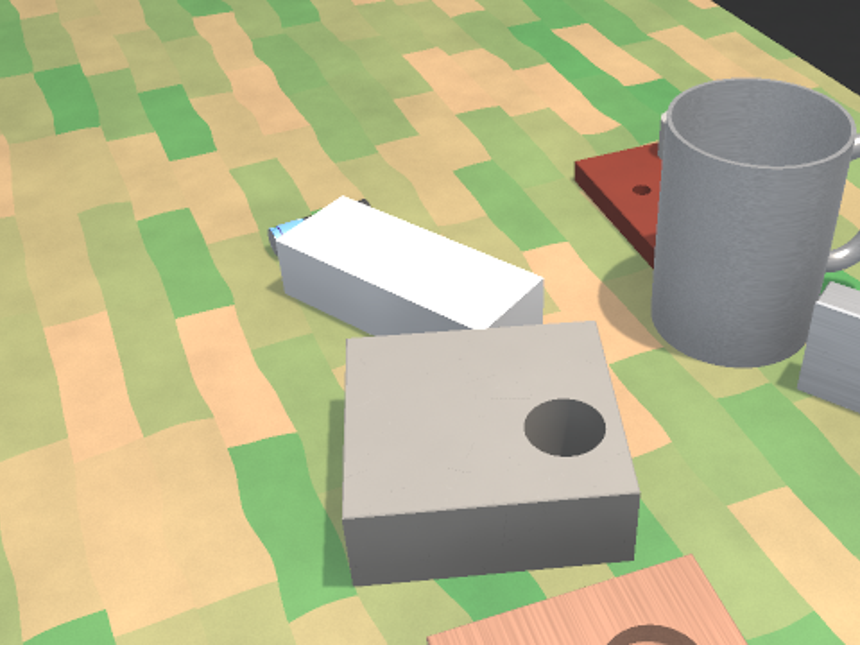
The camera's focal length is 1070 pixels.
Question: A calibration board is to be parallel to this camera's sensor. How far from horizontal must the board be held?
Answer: 51 deg

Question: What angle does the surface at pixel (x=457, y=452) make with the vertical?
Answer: 90 deg

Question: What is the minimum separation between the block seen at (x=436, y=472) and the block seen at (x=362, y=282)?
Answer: 4 millimeters

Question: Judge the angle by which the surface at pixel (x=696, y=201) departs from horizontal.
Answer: 90 deg

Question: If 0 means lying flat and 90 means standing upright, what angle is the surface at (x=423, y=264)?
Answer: 0 deg

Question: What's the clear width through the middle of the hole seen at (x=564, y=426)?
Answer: 29 millimeters

